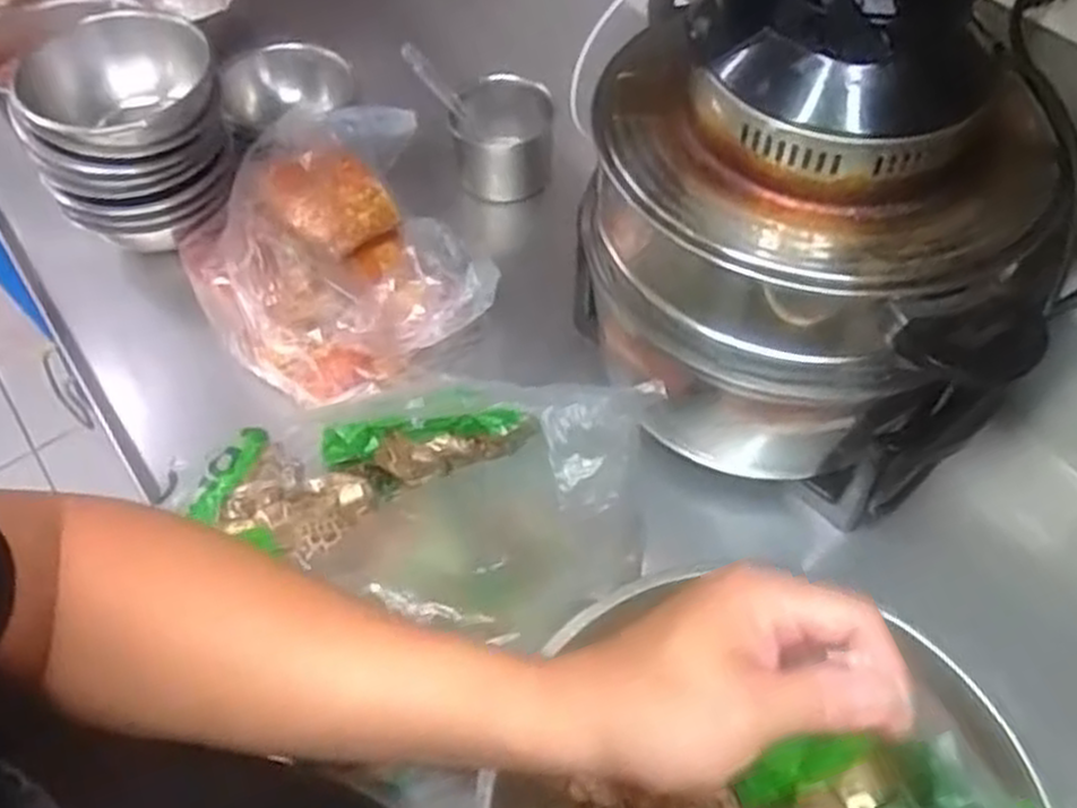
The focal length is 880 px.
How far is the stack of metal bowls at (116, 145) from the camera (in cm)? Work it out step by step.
Edge pixels: (136, 7), (136, 251)
True size ≈ 23.2 cm
Apparent size = 251 - 7 = 244 px
Depth = focal length · true size / apparent size = 880 · 23.2 / 244 = 83.7 cm
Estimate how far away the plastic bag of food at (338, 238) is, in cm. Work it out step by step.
Edge pixels: (264, 130), (396, 377)
True size ≈ 26.3 cm
Apparent size = √((396 - 264)² + (377 - 130)²) = 280 px
Depth = focal length · true size / apparent size = 880 · 26.3 / 280 = 82.7 cm
